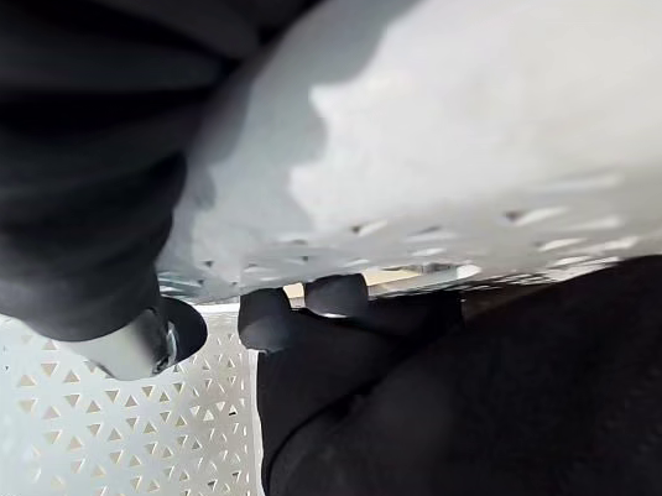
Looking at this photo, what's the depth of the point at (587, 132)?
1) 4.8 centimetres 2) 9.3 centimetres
1) 4.8 centimetres
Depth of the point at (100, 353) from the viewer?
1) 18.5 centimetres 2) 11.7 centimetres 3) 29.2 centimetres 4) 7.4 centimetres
4) 7.4 centimetres
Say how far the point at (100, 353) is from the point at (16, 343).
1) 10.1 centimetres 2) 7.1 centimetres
1) 10.1 centimetres
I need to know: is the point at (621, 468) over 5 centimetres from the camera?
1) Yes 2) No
1) Yes
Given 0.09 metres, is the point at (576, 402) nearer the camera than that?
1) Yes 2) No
2) No
